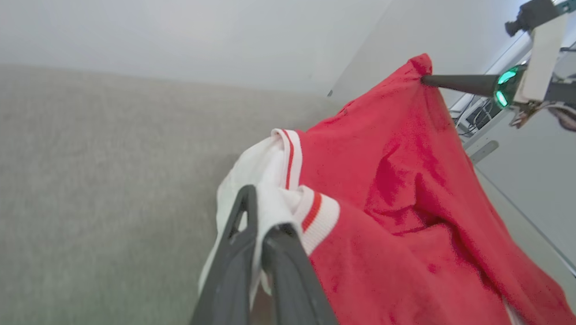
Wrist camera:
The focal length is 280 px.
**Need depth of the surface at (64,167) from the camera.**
approximately 7.5 in

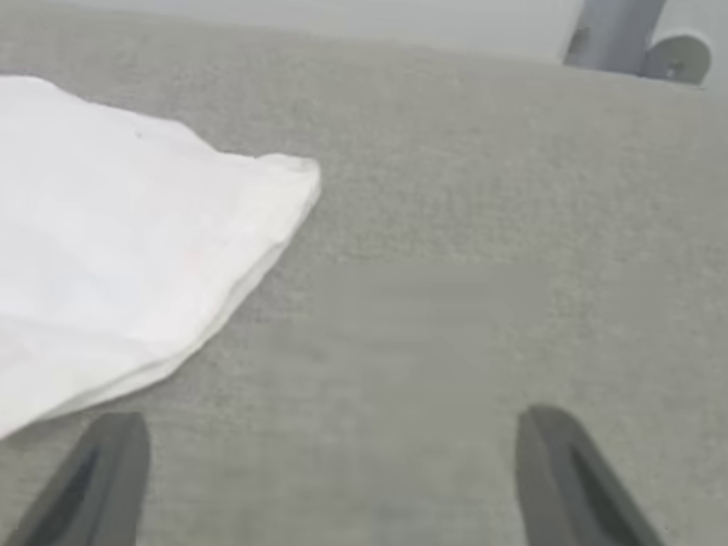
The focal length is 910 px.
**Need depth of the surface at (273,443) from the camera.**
approximately 9.0 in

